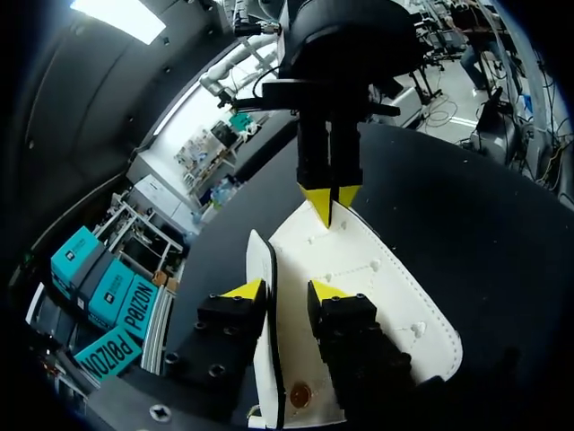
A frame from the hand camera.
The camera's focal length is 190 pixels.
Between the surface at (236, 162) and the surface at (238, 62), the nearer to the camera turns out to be the surface at (238, 62).
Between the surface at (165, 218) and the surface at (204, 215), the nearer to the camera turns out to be the surface at (165, 218).
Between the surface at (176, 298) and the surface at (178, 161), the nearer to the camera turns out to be the surface at (176, 298).
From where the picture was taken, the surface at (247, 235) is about 0.4 meters away.
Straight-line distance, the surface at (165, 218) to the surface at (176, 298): 3.6 meters.
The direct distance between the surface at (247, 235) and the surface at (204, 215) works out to 4.0 meters.
